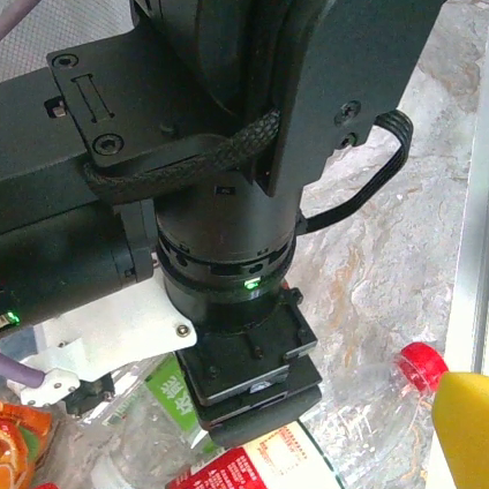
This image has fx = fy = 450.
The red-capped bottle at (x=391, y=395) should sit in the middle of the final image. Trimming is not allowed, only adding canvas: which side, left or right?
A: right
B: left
A
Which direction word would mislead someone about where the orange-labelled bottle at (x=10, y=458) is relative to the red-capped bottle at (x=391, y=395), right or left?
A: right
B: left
A
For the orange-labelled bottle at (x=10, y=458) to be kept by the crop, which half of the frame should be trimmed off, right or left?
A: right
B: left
A
